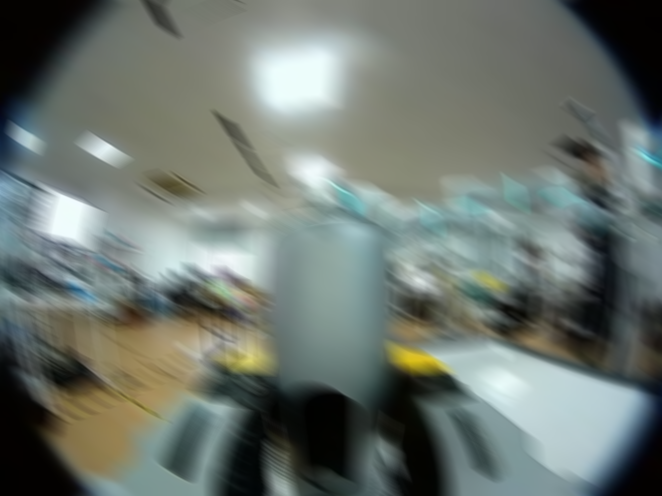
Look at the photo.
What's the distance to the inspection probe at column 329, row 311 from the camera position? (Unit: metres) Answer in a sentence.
The depth is 0.07 meters.

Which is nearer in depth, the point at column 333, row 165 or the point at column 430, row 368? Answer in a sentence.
The point at column 430, row 368 is closest.

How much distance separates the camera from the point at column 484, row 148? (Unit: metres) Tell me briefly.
Looks like 2.17 meters.

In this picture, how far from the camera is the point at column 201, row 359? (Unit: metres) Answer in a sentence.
It's roughly 1.99 meters from the lens.

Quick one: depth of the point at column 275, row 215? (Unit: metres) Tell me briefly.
Maybe 5.00 meters.

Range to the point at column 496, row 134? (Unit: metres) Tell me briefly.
About 1.82 meters from the camera.

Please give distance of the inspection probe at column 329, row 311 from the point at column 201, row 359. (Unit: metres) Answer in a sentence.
The distance is about 2.74 meters.

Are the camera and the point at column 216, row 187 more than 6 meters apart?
No

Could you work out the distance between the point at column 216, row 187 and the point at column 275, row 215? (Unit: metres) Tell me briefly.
Just about 1.72 meters.

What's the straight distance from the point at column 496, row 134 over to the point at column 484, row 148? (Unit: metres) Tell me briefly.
Close to 0.35 meters.

